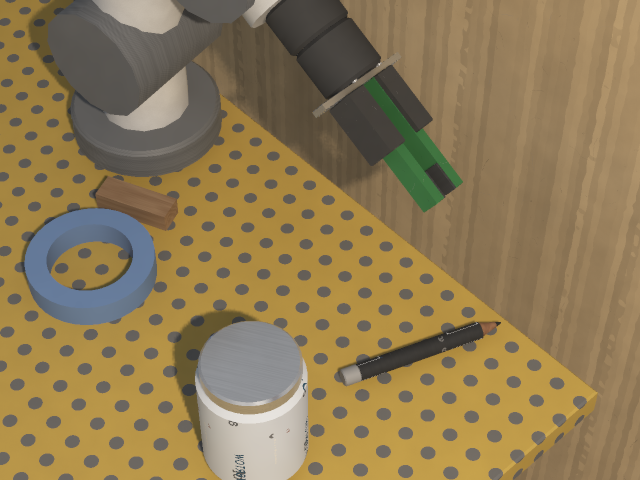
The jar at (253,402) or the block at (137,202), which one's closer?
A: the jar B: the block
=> A
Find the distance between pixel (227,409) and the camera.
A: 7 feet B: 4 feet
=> B
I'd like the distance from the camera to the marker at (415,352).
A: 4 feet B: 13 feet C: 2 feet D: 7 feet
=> A
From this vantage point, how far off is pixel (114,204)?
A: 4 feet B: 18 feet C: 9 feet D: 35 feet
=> A
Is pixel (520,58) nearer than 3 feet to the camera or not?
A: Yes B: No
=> B
